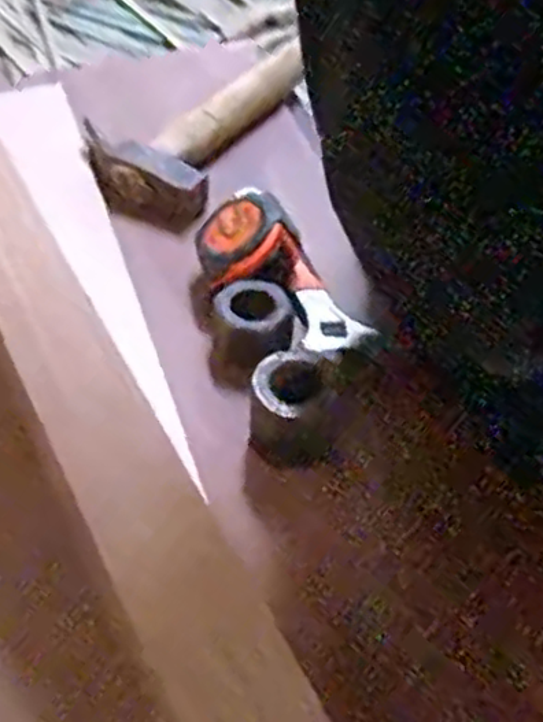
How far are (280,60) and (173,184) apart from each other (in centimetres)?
16.6

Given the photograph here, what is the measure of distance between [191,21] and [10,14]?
57.8cm

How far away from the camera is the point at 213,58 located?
256.4 centimetres

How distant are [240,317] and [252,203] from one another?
0.266 feet

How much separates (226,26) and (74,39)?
57.5 centimetres

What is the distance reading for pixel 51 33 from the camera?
2.419 m

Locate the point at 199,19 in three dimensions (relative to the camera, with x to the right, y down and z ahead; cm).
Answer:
(-23.5, -109.5, 265.2)

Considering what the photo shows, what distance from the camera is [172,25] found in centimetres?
258.1

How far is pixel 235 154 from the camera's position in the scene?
27.65 inches

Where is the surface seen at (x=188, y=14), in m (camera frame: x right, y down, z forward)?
(-0.271, -1.116, 2.659)

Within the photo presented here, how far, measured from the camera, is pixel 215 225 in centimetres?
53.3

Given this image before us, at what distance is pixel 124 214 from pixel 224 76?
218.8 cm

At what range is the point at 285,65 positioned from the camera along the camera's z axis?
68.9 centimetres

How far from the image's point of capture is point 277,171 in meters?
0.701

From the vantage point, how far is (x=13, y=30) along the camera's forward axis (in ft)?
8.213

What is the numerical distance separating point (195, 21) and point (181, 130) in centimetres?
222.5

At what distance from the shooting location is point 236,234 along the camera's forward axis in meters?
0.523

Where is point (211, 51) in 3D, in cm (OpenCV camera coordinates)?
(-19.0, -96.5, 257.4)
